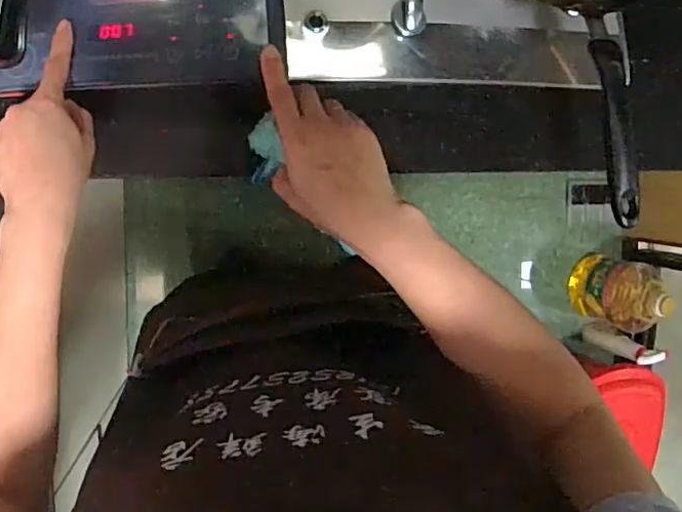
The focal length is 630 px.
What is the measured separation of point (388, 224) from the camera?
462 mm

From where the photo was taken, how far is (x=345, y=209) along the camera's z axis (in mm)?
465

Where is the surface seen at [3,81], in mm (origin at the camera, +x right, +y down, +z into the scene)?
(-298, -157, 492)

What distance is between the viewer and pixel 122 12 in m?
0.492

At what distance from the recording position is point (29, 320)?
0.389 metres

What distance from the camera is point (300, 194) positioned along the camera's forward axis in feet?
1.581

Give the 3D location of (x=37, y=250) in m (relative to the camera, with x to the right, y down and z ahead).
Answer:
(-0.206, -0.002, 0.397)

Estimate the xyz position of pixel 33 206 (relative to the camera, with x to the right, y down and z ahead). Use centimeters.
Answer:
(-21.2, -3.3, 40.0)

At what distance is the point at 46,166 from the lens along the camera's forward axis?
0.409 metres

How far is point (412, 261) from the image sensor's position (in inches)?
18.04

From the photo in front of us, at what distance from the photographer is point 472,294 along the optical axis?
17.71 inches

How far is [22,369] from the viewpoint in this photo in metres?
0.380
